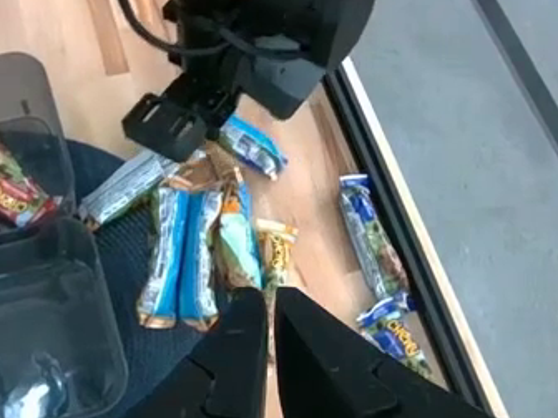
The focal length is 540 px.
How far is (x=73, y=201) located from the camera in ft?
1.424

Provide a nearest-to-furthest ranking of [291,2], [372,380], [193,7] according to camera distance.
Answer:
[372,380] → [291,2] → [193,7]

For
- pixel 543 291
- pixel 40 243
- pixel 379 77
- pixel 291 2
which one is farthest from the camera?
pixel 379 77

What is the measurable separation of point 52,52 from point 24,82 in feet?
0.283

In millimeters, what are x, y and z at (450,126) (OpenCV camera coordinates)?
(496, -239, 1638)

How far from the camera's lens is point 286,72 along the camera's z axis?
37.7cm

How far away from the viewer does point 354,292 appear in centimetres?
48.7

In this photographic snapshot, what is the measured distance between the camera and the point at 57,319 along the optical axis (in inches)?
16.42

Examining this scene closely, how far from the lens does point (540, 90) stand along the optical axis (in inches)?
69.81

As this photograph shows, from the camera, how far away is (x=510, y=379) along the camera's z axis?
1392 millimetres

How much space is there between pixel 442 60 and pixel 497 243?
23.22 inches

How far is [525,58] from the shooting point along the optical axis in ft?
5.936

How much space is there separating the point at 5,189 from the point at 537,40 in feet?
6.115

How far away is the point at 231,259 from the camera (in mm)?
448

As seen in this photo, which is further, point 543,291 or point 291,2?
point 543,291

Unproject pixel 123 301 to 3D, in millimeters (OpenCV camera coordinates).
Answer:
(-128, 76, 435)

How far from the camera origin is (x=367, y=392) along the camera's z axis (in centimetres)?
6.6

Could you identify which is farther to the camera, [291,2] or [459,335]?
[459,335]

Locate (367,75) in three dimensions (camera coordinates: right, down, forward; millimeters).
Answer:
(256, -392, 1637)

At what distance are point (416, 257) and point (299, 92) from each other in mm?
200

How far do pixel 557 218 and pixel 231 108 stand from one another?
1.445 metres

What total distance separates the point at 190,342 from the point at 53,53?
0.305 m

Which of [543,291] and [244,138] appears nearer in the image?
[244,138]
